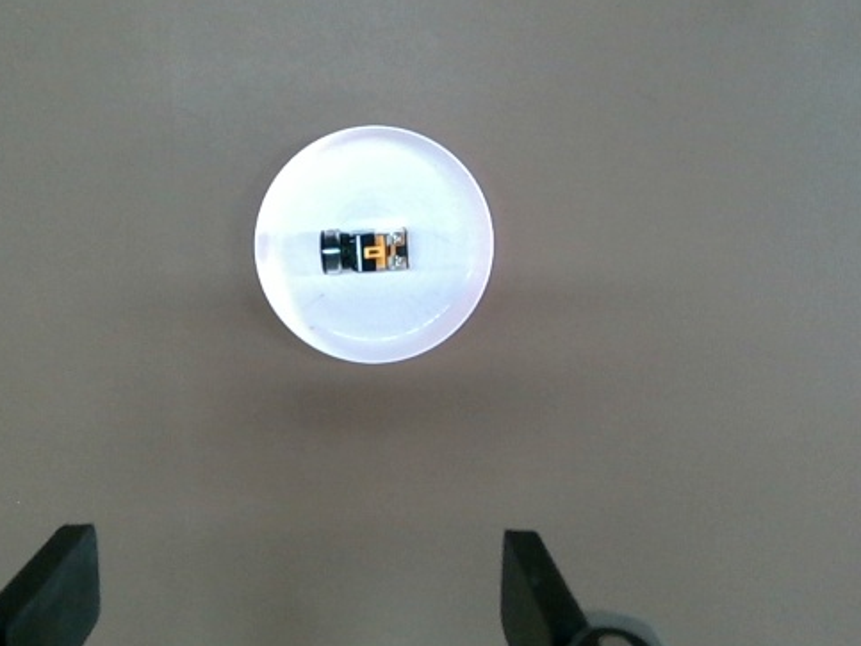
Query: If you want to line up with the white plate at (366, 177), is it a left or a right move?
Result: Right
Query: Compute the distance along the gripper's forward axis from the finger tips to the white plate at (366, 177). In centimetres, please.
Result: About 38.8 cm
